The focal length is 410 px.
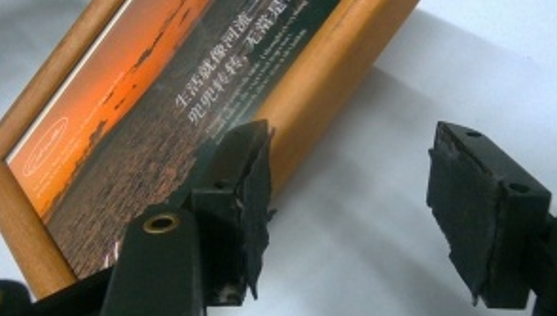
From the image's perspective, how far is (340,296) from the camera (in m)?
0.140

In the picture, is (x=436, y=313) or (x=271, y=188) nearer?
(x=271, y=188)

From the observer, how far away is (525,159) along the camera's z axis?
0.140m

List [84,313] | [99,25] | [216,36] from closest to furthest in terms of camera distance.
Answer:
[84,313] < [216,36] < [99,25]

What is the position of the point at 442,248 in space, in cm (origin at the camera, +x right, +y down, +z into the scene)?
(5.5, 3.1, 13.6)

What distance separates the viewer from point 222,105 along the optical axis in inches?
5.51

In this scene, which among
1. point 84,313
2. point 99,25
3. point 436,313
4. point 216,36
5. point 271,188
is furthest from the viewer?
point 99,25

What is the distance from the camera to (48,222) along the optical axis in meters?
0.163

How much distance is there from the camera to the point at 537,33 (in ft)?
0.528

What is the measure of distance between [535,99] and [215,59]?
121mm

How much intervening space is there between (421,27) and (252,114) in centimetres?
9.8

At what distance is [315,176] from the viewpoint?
16.2 centimetres

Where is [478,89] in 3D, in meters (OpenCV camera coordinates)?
(0.080, -0.027, 0.157)

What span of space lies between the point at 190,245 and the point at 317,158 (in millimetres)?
105

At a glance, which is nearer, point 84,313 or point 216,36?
point 84,313

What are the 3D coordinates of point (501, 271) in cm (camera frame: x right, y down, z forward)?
(4.0, 2.0, 7.2)

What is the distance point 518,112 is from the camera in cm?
14.9

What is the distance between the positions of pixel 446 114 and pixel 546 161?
0.039 metres

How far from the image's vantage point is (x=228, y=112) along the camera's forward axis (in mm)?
138

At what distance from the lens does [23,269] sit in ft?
0.515

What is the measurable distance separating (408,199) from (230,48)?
8.3cm

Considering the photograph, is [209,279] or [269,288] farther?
[269,288]
